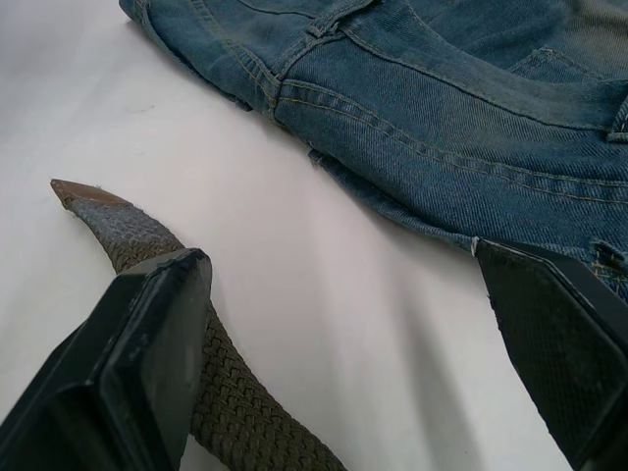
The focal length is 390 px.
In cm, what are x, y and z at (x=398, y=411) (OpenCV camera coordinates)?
(2.9, 6.1, 12.7)

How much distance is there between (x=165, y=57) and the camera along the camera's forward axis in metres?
0.310

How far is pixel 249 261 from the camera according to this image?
17.3 centimetres

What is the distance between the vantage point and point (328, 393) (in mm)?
133

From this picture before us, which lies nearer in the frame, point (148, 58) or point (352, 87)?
point (352, 87)

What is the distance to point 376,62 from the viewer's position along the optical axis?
0.212 meters

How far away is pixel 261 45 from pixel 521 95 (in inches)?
6.37

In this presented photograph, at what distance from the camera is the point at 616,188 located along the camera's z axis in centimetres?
14.6

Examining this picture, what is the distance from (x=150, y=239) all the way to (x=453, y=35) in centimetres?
21.5

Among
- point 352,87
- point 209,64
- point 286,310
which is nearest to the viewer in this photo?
point 286,310

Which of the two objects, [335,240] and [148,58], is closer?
[335,240]

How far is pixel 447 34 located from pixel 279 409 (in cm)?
23.5

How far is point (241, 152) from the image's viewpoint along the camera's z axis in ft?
0.730

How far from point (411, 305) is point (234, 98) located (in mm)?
182

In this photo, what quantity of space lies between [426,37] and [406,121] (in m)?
0.074

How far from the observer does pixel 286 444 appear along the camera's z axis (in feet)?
0.352

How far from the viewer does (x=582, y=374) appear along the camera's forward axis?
0.063 m

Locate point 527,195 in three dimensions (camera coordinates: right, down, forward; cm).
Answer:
(8.7, -1.3, 15.3)

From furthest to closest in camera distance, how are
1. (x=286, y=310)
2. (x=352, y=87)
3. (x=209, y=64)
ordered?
1. (x=209, y=64)
2. (x=352, y=87)
3. (x=286, y=310)

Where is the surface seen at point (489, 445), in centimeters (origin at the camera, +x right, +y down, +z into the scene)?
(5.5, 6.7, 11.7)

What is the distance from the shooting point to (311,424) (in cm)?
12.8

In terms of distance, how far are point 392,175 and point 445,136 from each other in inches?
1.38
